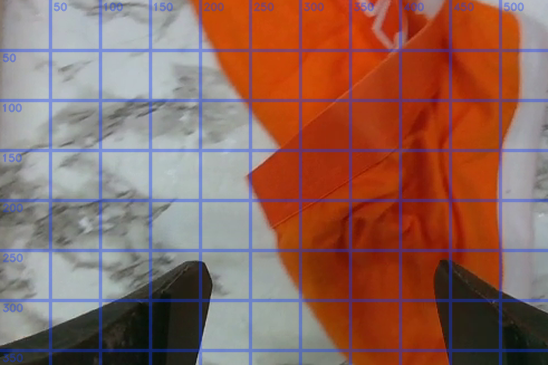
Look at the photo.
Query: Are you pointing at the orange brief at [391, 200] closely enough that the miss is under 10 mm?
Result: no
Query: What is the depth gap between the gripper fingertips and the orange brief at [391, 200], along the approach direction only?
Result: about 43 mm
